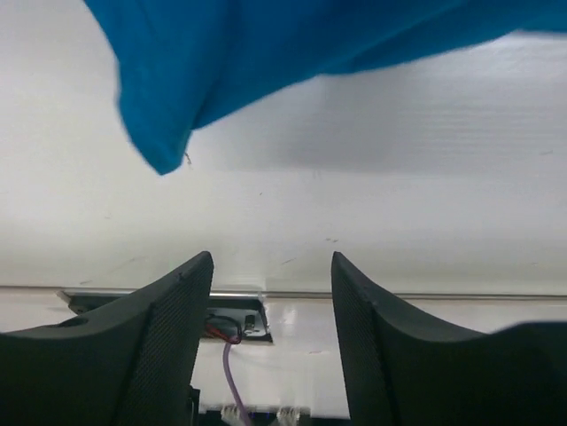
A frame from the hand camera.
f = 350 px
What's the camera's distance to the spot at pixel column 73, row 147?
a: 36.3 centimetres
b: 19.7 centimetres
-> b
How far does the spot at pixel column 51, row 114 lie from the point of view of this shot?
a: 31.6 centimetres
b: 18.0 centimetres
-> b
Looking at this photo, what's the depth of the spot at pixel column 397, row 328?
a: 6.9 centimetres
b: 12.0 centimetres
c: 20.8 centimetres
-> a
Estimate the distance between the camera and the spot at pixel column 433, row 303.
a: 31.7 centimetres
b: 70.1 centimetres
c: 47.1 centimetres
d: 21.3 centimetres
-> a
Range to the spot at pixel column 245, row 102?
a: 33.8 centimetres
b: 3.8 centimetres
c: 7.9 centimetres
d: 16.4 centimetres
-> d
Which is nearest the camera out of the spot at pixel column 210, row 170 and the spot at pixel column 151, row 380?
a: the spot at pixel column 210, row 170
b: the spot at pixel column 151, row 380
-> b
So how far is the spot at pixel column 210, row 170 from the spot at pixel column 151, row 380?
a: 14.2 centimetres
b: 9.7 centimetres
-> a
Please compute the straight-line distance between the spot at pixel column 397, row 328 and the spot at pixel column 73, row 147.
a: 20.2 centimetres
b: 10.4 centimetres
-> a
